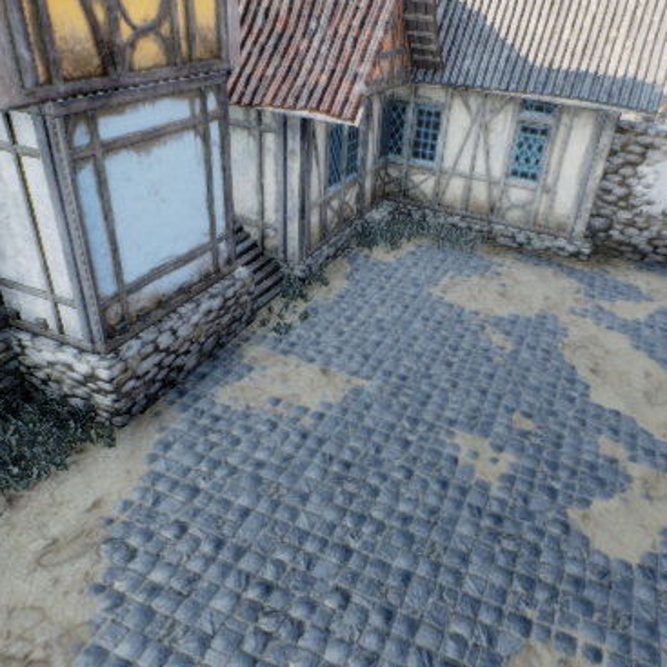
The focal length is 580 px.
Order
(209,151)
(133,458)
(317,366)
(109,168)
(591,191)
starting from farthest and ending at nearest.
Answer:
(591,191)
(317,366)
(209,151)
(133,458)
(109,168)

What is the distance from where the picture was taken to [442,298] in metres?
11.6

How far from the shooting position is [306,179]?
11.0 meters

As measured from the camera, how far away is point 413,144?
14248 mm

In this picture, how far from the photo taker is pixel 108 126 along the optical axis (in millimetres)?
6826

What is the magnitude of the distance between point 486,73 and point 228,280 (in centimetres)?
755

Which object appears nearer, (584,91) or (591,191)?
(584,91)

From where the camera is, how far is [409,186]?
14.7 metres

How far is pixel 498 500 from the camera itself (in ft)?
23.1

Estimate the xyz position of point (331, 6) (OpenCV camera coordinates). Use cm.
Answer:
(2, -543, 1000)

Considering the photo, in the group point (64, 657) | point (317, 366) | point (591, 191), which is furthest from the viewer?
point (591, 191)

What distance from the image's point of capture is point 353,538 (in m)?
6.50

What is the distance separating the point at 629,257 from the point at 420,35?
7059 millimetres

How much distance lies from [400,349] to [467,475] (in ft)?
9.85

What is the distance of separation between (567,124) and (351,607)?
11.1 m

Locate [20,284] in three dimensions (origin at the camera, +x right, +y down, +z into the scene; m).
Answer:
(-3.90, -0.59, 7.68)

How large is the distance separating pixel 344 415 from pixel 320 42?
624 cm

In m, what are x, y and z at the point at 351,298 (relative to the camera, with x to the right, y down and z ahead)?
(0.40, -0.65, 11.37)

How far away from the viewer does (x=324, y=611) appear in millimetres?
5731

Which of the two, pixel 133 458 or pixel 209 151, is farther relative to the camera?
pixel 209 151

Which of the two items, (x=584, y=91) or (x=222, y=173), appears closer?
(x=222, y=173)

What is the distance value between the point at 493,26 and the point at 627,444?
31.6ft

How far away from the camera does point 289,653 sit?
5360mm
